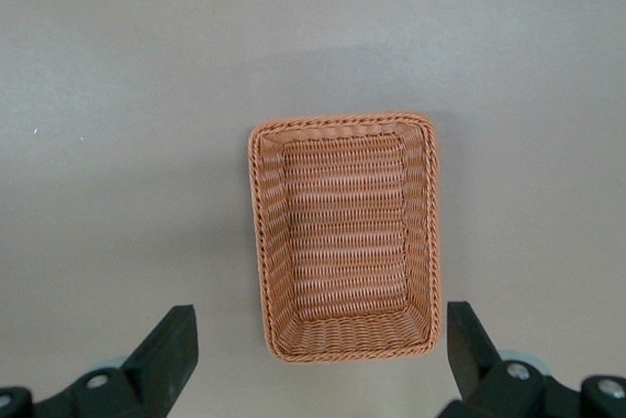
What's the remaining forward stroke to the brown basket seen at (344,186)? That'd be 446 mm.
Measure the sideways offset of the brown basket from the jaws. Roughly 6 mm to the right for the brown basket.
